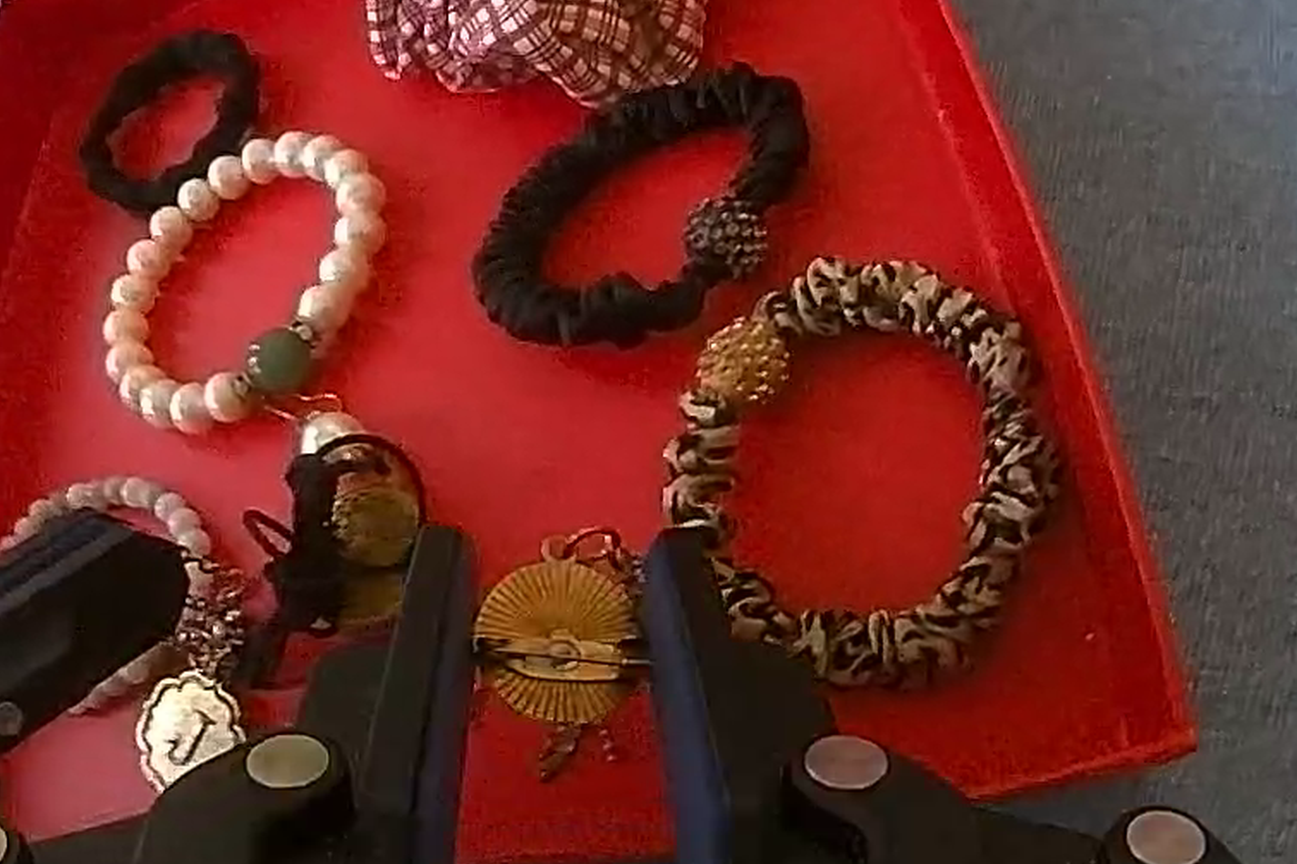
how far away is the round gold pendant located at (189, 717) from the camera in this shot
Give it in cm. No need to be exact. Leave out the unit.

15

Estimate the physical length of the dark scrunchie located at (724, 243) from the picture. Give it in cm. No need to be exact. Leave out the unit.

6

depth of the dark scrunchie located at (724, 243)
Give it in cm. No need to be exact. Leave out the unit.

16

